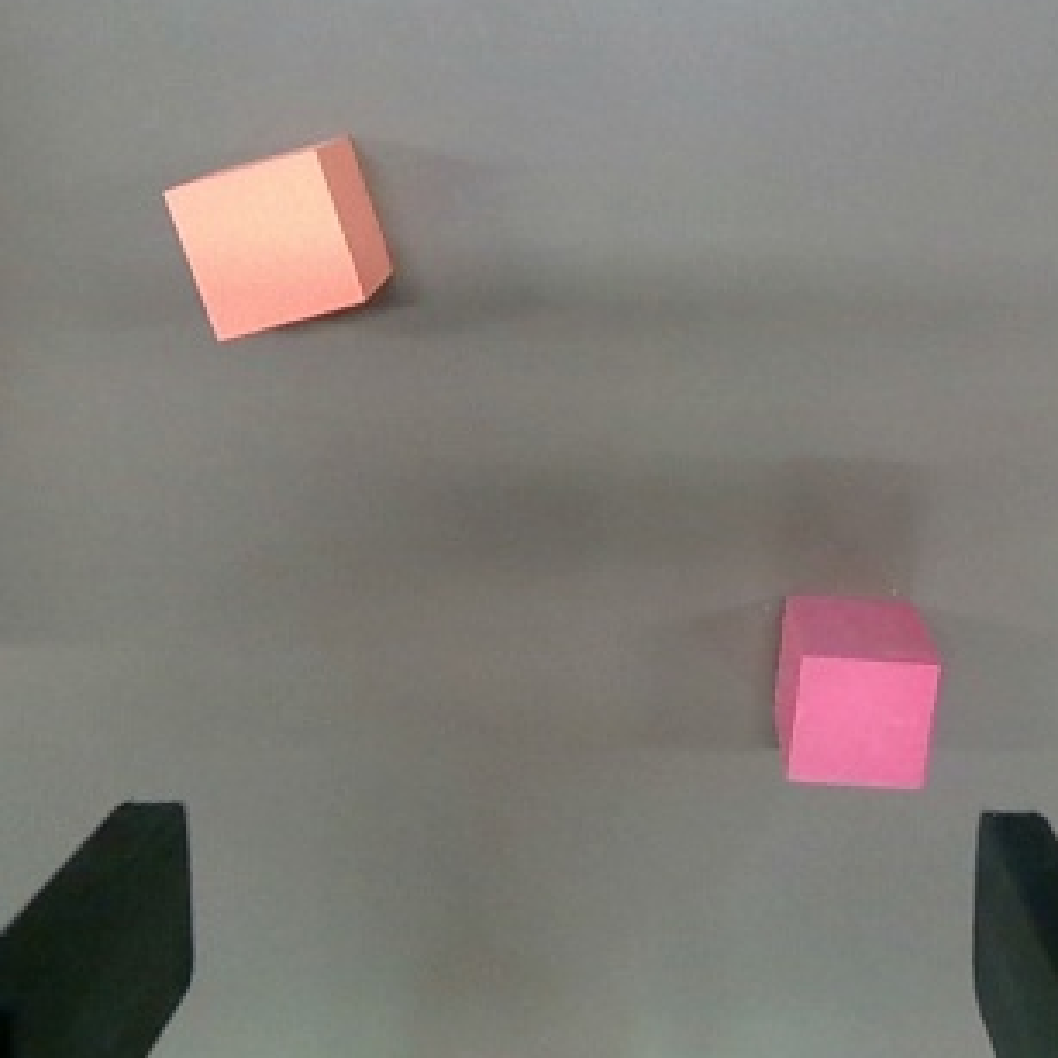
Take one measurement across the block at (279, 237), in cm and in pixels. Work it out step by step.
Actual span ≈ 6.0 cm
Edge pixels: (259, 164), (303, 319)
Apparent span = √((303 - 259)² + (319 - 164)²) = 161 px
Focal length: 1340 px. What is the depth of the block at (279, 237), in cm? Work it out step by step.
Distance = focal length × actual span / apparent span = 1340 × 6.0 / 161 = 49.9 cm
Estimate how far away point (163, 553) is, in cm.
58.9
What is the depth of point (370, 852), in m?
0.629
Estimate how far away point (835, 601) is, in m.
0.601
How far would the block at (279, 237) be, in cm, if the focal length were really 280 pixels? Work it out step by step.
Distance = focal length × actual span / apparent span = 280 × 6.0 / 161 = 10.4 cm
